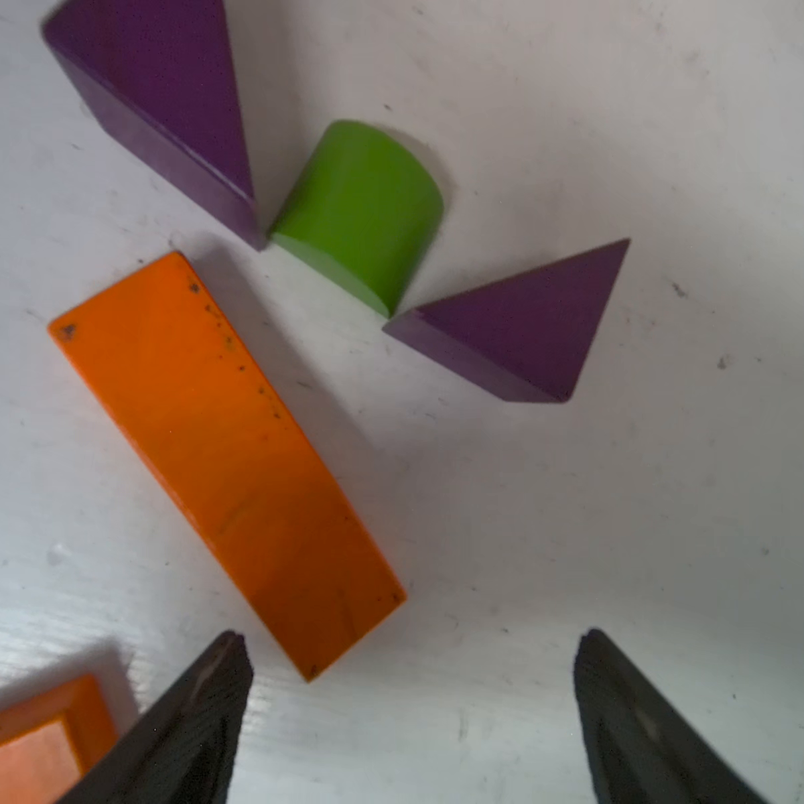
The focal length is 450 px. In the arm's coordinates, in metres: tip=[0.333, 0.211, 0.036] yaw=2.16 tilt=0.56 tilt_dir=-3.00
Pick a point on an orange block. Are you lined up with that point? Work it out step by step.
Orange block: pixel (226, 453)
Where the gripper would land: (389, 604)
Error right in the picture ≈ -0.040 m
Error up in the picture ≈ 0.040 m
Picture right, in the arm's axes = (cos(yaw), sin(yaw)) = (cos(2.16), sin(2.16)) = (-0.556, 0.831)
Picture up, in the arm's axes = (-sin(yaw), cos(yaw)) = (-0.831, -0.556)
Move = error right × picture right + error up × picture up = -0.040 × (-0.556, 0.831) + 0.040 × (-0.831, -0.556) = (-0.011, -0.055) m
Goal = tip + move = (0.333, 0.211) + (-0.011, -0.055) = (0.322, 0.156) m
Distance to move = √((-0.011)² + (-0.055)²) = 0.056 m
Lined up (within 0.02 m)? 0.056 ≥ 0.02, so no
